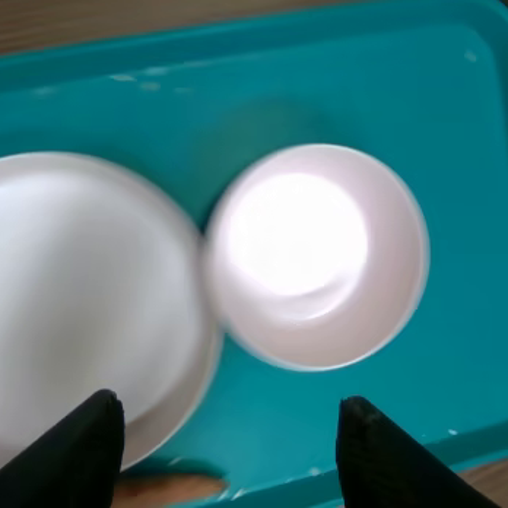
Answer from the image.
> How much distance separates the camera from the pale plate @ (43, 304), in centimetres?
27.5 centimetres
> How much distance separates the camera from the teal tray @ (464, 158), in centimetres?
30.8 centimetres
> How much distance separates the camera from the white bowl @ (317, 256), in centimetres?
29.2 centimetres
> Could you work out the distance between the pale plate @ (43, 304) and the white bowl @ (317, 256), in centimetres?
16.5 centimetres
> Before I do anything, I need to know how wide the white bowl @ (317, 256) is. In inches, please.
5.0 inches
